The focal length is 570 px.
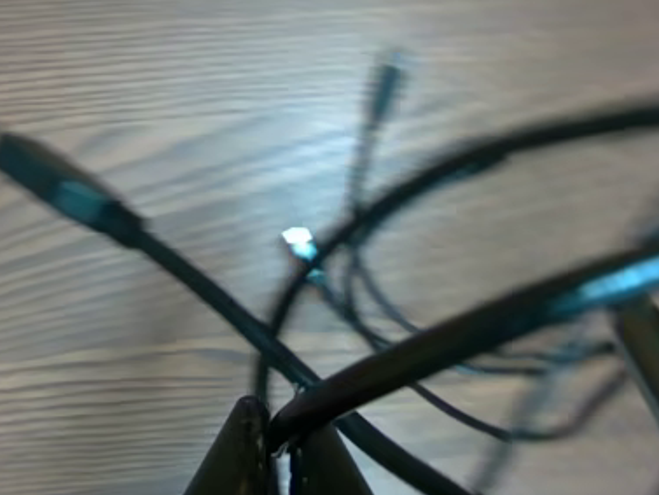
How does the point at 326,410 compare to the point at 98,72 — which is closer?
the point at 326,410

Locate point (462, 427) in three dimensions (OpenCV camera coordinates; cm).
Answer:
(7.5, 10.2, 33.2)

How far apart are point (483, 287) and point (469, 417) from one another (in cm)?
7.4

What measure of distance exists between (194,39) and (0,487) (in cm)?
26.2

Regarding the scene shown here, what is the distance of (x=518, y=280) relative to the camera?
339mm

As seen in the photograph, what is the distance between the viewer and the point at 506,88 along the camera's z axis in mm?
337

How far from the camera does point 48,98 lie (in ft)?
0.966

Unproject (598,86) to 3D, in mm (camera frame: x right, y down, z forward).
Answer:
(160, -96, 347)

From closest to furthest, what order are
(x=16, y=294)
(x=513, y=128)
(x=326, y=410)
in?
(x=326, y=410) → (x=16, y=294) → (x=513, y=128)

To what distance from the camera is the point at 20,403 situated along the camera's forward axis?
0.292 m

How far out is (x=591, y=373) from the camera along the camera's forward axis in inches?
13.59

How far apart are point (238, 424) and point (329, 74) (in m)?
0.268

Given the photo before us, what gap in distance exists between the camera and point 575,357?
34.4cm

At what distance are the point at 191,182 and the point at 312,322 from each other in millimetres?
102

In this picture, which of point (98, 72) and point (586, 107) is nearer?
point (98, 72)

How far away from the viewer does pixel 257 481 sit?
69 millimetres

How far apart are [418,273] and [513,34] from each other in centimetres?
15.2

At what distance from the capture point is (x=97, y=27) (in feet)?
0.980

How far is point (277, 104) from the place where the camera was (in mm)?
315

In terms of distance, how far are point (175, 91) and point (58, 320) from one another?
0.457 ft

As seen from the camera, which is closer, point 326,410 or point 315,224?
point 326,410

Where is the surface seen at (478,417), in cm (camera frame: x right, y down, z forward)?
(8.4, 9.7, 33.4)

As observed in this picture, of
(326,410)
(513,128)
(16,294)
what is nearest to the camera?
(326,410)
